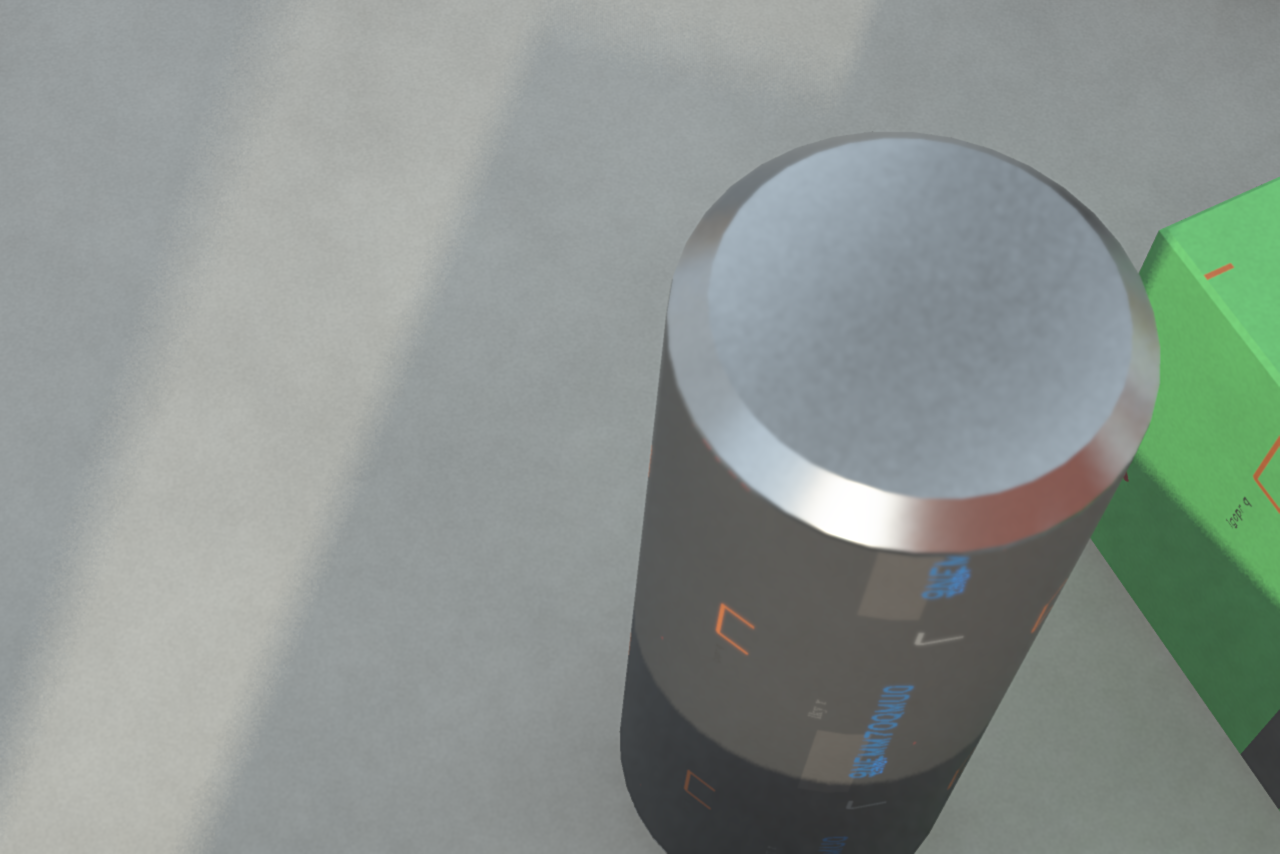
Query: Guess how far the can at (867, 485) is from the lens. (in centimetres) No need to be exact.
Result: 21cm
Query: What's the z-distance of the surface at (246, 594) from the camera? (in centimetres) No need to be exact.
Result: 34cm
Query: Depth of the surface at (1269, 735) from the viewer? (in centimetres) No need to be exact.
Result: 32cm
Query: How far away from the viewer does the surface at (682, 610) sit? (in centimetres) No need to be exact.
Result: 25cm
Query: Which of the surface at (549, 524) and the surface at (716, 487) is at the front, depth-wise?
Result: the surface at (716, 487)
